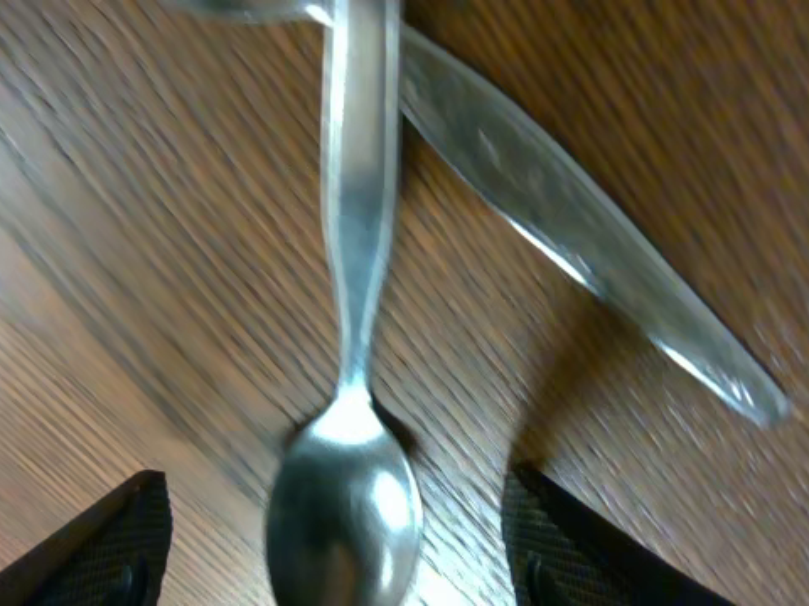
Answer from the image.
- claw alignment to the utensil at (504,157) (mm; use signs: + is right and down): (24, -57)
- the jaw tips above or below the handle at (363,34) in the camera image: below
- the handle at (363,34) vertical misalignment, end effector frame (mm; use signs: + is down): -73
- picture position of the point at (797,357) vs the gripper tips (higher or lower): higher
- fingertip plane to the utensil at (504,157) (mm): 6
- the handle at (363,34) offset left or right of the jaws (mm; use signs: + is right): 4
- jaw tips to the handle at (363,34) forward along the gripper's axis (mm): 10
